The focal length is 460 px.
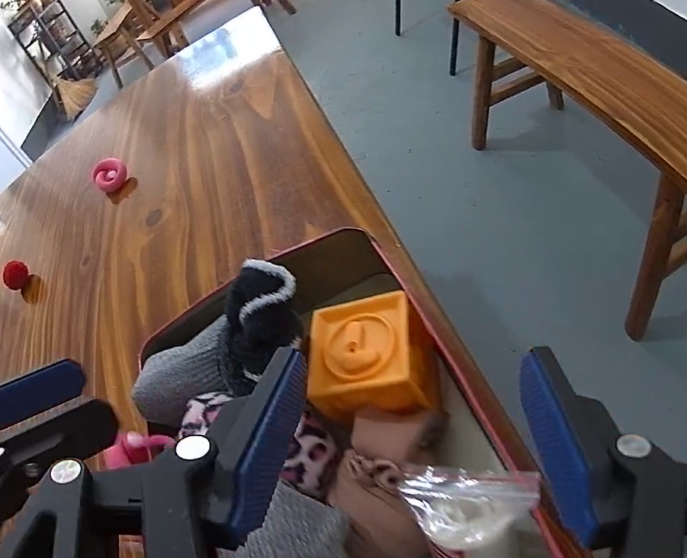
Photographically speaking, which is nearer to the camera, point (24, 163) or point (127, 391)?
point (127, 391)

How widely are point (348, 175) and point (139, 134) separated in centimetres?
41.9

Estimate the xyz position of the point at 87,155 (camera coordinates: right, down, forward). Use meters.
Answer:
(-0.452, -0.198, 0.688)

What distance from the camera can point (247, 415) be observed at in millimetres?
93

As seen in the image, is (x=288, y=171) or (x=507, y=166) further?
(x=507, y=166)

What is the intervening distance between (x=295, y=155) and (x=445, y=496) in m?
0.35

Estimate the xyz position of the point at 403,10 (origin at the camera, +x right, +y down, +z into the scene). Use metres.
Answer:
(0.278, -1.405, 2.108)

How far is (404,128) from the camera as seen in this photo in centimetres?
158.2

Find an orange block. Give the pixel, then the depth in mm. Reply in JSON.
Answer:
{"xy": [373, 354], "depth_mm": 223}

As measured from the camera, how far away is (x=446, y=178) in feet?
4.52

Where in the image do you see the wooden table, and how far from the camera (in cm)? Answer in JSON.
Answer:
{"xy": [212, 163], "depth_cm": 49.2}

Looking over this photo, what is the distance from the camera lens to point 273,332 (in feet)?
0.70

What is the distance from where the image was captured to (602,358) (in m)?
0.91

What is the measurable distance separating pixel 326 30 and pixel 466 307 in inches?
73.88

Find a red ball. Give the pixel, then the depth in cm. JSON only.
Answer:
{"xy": [16, 276], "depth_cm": 51.8}

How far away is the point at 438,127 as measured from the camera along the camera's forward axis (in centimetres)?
151.6

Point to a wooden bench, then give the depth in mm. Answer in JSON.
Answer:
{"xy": [631, 111], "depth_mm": 682}

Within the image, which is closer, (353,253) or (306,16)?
(353,253)

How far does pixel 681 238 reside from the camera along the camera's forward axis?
72.8 centimetres

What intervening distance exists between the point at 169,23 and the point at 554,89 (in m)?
2.02

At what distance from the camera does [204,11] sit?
3.35m

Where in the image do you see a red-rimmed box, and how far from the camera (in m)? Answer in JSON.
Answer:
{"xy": [347, 238], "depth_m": 0.288}

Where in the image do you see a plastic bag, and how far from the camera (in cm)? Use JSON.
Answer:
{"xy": [474, 515], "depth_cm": 16.3}
